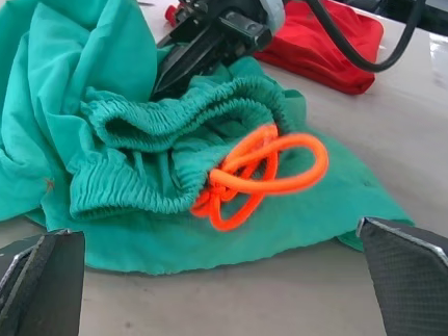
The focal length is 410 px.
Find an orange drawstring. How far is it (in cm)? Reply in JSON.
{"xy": [261, 146], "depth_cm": 18.2}
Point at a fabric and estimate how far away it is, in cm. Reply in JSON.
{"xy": [35, 125], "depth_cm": 20.4}
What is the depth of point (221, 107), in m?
0.205
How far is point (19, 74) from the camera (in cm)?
22.8
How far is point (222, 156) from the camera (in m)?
0.184
